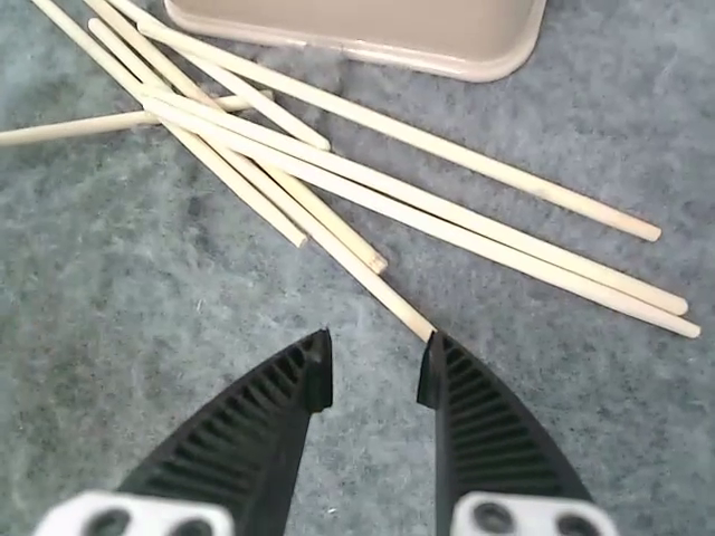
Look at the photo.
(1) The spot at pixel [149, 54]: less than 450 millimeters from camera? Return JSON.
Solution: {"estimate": true}
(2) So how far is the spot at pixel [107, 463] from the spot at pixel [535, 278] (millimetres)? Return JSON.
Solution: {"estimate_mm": 153}
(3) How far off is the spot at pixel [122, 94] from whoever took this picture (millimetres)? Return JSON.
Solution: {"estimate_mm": 193}
